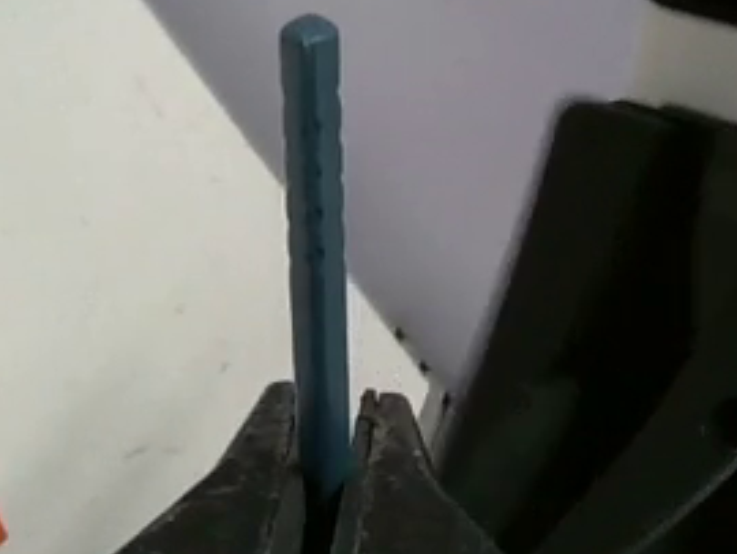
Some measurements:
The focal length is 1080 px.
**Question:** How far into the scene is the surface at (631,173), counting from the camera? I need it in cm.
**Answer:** 18.2 cm

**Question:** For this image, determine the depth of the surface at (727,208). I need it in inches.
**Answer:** 6.9 in

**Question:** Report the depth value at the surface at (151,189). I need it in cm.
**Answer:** 55.8 cm

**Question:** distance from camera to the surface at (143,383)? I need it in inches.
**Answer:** 19.6 in

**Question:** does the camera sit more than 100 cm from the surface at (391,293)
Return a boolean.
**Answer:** False

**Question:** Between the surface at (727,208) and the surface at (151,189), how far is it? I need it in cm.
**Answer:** 42.1 cm

